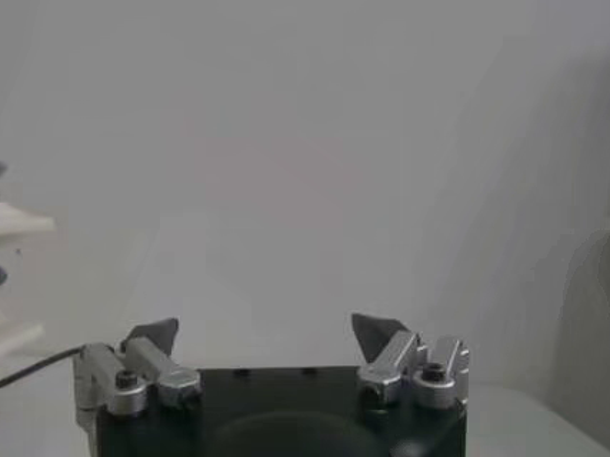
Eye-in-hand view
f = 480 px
Question: How far back from the lens is the surface at <129, 72>, in inches? No need to be exact.
Answer: Approximately 22 inches.

Question: The surface at <227, 436> or the surface at <217, 176>: which one is farther away from the camera?
Answer: The surface at <217, 176>.

Question: From this vantage point, how far off is the surface at <439, 46>, in inches? No need to be exact.
Answer: Approximately 24 inches.

